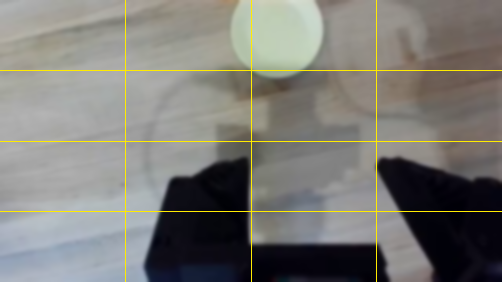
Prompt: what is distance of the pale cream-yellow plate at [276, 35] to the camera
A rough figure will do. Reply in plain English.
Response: The scene depth at the pale cream-yellow plate at [276, 35] is 36 cm.

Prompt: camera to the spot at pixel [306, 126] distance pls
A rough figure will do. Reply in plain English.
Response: By my estimate, the spot at pixel [306, 126] is 38 cm from the camera.

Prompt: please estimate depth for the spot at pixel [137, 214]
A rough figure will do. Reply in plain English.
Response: The photo places the spot at pixel [137, 214] at a depth of 40 cm.

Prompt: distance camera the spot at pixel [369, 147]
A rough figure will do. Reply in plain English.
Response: From the lens, the spot at pixel [369, 147] is about 38 cm away.

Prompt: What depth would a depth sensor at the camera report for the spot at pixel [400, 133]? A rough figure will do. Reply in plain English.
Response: The spot at pixel [400, 133] lies at roughly 38 cm from the camera.

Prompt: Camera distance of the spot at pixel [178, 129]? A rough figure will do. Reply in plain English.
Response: The distance from the camera to the spot at pixel [178, 129] is 38 cm.

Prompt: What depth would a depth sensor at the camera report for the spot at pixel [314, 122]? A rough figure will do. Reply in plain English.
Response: Relative to the camera, the spot at pixel [314, 122] sits at a depth of 38 cm.

